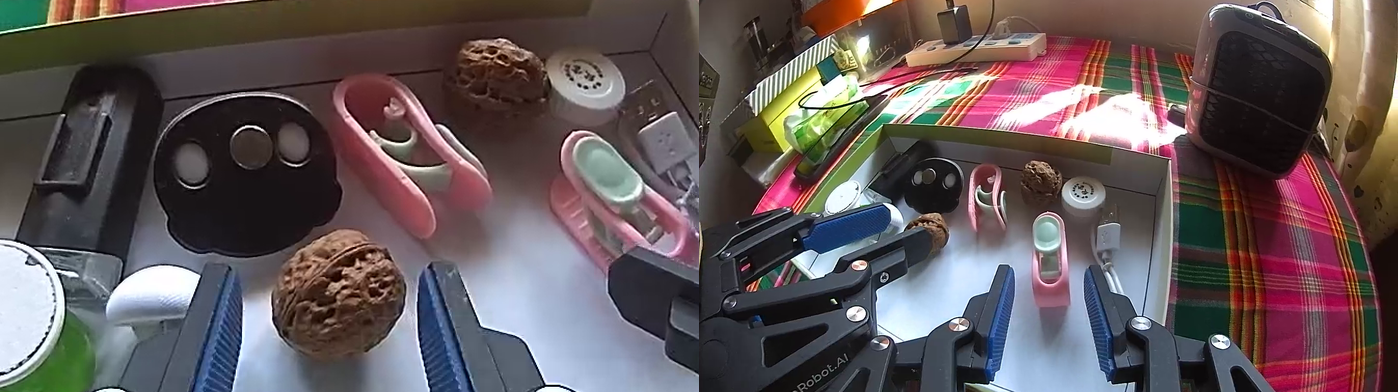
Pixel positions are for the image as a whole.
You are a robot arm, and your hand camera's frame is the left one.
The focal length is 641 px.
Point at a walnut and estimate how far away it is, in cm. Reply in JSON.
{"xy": [339, 307], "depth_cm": 12.9}
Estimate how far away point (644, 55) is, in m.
0.216
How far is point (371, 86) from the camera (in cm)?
17.8
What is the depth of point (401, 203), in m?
0.160
